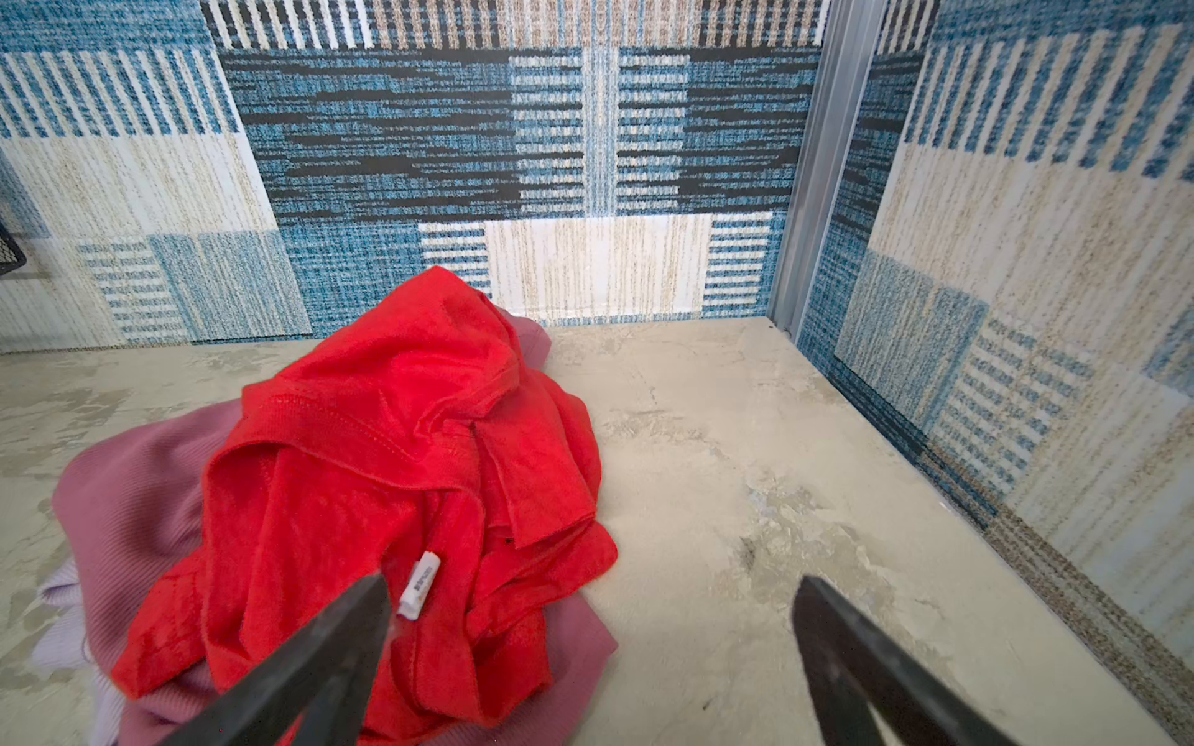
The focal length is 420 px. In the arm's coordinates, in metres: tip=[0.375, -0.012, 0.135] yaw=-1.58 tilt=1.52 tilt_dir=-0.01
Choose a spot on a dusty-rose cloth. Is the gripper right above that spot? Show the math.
Dusty-rose cloth: pixel (129, 497)
Going straight down, the gripper lands: below the image
Gap right in the image: about -0.202 m
Gap up in the image: about 0.078 m
Image right, in the arm's axes = (cos(yaw), sin(yaw)) = (cos(-1.58), sin(-1.58)) = (-0.009, -1.000)
Image up, in the arm's axes = (-sin(yaw), cos(yaw)) = (1.000, -0.009)
Move = gap right * image right + gap up * image up = -0.202 * (-0.009, -1.000) + 0.078 * (1.000, -0.009) = (0.080, 0.201) m
Goal = tip + move = (0.375, -0.012) + (0.080, 0.201) = (0.455, 0.189) m
Length of the move = sqrt(0.080^2 + 0.201^2) = 0.216 m
Lined up (within 0.02 m)? 0.216 >= 0.02, so no
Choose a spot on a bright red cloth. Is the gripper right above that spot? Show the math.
Bright red cloth: pixel (388, 465)
Going straight down, the gripper lands: below the image
Gap right in the image: about -0.088 m
Gap up in the image: about 0.085 m
Image right, in the arm's axes = (cos(yaw), sin(yaw)) = (cos(-1.58), sin(-1.58)) = (-0.009, -1.000)
Image up, in the arm's axes = (-sin(yaw), cos(yaw)) = (1.000, -0.009)
Move = gap right * image right + gap up * image up = -0.088 * (-0.009, -1.000) + 0.085 * (1.000, -0.009) = (0.086, 0.087) m
Goal = tip + move = (0.375, -0.012) + (0.086, 0.087) = (0.461, 0.075) m
Length of the move = sqrt(0.086^2 + 0.087^2) = 0.122 m
Lined up (within 0.02 m)? 0.122 >= 0.02, so no
